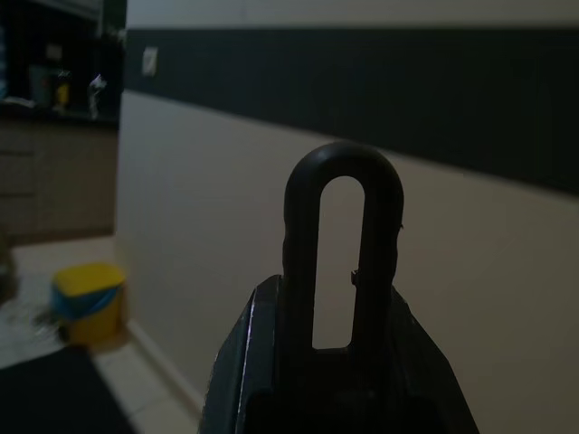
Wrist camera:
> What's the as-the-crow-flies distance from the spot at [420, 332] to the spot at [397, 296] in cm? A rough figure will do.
1
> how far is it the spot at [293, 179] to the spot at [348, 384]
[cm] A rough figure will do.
4
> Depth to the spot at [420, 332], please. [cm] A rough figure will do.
8
